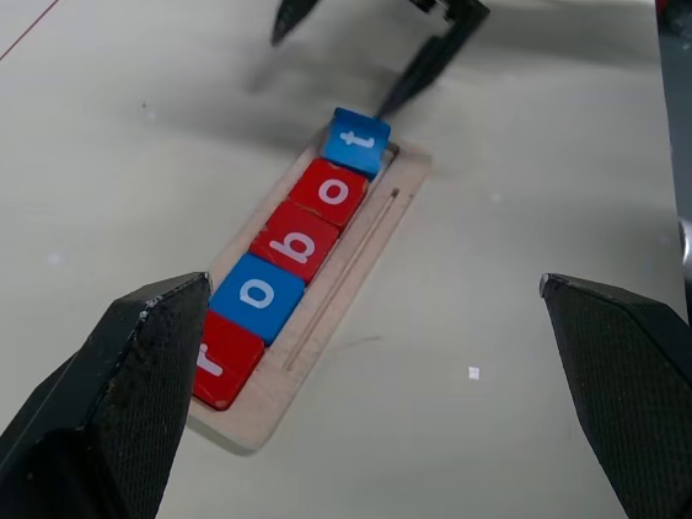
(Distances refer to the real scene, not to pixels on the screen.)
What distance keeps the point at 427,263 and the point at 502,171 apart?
0.071 m

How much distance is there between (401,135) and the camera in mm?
256

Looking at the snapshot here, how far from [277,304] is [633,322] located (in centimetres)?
14.5

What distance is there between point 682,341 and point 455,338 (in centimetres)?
13.7

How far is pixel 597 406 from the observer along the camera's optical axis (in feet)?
0.271

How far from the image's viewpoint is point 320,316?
0.669 feet

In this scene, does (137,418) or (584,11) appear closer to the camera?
(137,418)

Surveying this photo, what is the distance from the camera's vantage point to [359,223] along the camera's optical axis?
227mm

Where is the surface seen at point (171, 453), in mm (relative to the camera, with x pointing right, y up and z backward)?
(-29, -32, -80)

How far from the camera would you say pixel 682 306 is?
0.731 feet

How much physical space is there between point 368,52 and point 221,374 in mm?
203

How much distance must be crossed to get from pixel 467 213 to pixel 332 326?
89 millimetres

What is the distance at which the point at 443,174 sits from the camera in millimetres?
248

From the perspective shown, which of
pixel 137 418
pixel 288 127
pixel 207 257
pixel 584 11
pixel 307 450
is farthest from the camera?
pixel 584 11

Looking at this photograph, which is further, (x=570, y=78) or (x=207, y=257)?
(x=570, y=78)

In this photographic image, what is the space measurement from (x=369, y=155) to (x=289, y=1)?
8.9 cm

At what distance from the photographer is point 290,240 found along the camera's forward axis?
215 millimetres

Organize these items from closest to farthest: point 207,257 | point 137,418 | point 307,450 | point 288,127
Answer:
point 137,418
point 307,450
point 207,257
point 288,127

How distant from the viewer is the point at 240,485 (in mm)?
170

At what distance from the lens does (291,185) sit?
23.5 cm

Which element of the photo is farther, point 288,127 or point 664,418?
point 288,127

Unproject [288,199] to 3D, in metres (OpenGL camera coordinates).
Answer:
(-0.027, 0.028, -0.225)

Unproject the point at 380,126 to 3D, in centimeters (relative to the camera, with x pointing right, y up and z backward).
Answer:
(1.8, 6.8, -24.8)
